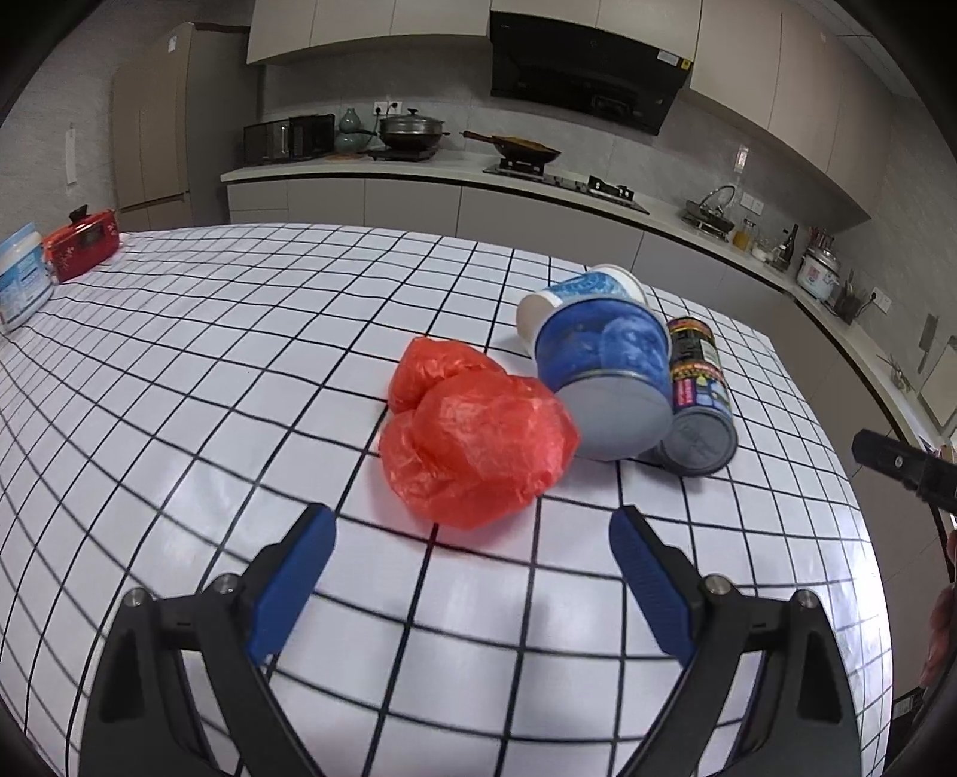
Would a line sliding down from the top of the photo reach the blue paper cup at pixel [605, 371] before the wok at pixel [527, 150]? Return JSON.
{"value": "no"}
With a depth crop keeping only points farther than some threshold, which of the blue paper cup at pixel [605, 371] or the wok at pixel [527, 150] could be kept while the other is removed? Return JSON.
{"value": "the wok"}
If both were the same real size, which would look bigger in the photo: the blue paper cup at pixel [605, 371] or the wok at pixel [527, 150]? Return JSON.
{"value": "the blue paper cup"}
